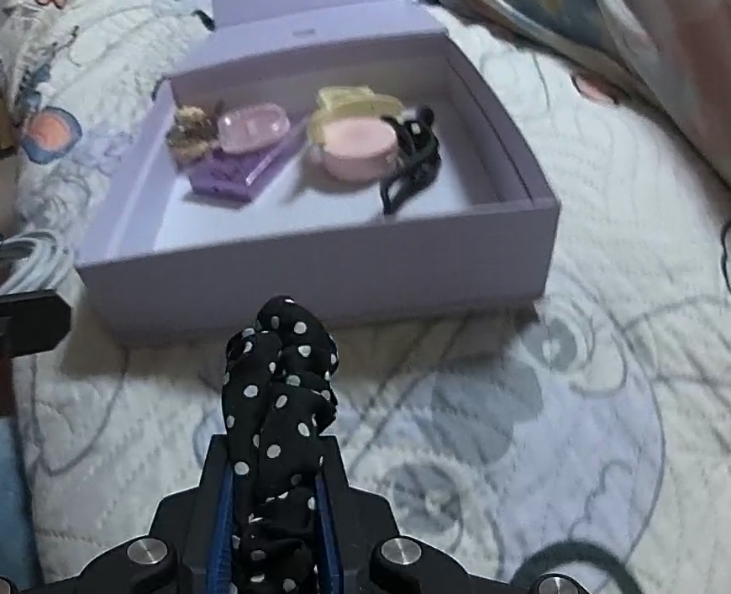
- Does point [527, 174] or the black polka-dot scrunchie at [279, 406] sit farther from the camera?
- Point [527, 174] is deeper.
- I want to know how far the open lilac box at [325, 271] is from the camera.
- Looks like 224 mm.
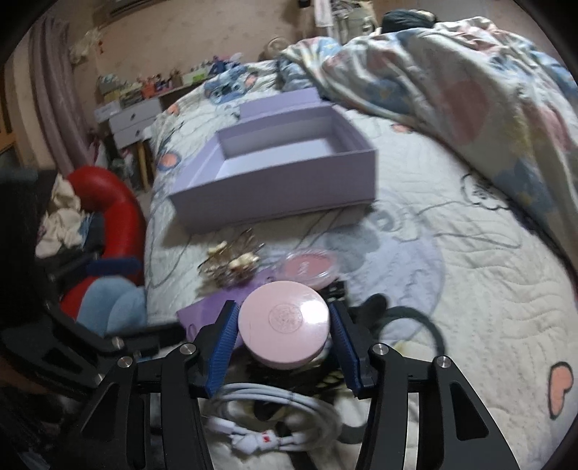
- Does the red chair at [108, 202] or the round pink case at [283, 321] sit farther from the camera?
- The red chair is deeper.
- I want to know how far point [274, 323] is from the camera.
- Looks like 107 mm.
